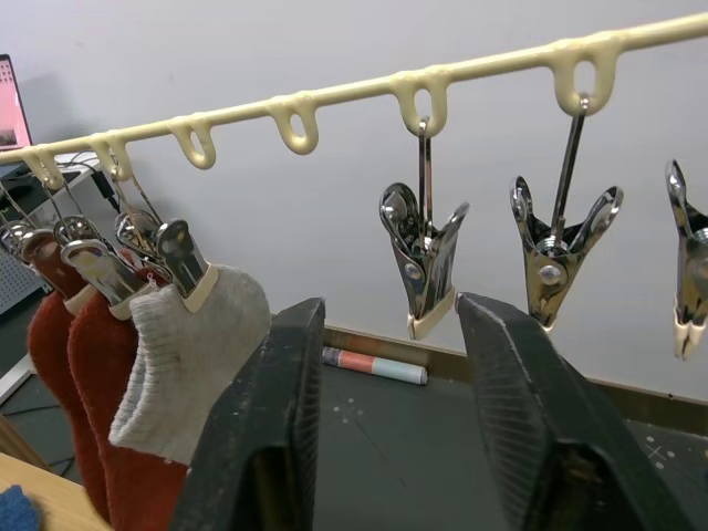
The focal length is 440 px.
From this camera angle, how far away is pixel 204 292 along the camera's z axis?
18.1 centimetres

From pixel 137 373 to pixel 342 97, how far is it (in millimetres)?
131

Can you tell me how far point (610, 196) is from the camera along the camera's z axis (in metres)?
0.142

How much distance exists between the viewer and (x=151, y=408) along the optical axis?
0.554ft

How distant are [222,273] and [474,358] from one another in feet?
0.421

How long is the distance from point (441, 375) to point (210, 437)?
112.8 centimetres

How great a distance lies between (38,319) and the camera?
0.658 ft

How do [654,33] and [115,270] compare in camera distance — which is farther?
[115,270]

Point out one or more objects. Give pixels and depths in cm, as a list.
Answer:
- free metal clips (426, 258): 14.6 cm

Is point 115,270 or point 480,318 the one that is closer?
point 480,318

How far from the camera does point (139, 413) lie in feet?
0.546

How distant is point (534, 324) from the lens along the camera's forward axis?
7.9 centimetres

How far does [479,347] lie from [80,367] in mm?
183

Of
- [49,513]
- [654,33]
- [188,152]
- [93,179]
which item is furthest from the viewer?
[93,179]

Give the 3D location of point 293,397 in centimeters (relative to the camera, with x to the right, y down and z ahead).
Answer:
(-0.9, 2.0, 6.5)

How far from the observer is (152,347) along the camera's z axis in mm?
166

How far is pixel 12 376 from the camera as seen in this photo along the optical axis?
3.935ft

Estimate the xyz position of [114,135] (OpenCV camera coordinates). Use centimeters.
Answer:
(-8.7, -4.6, 15.6)
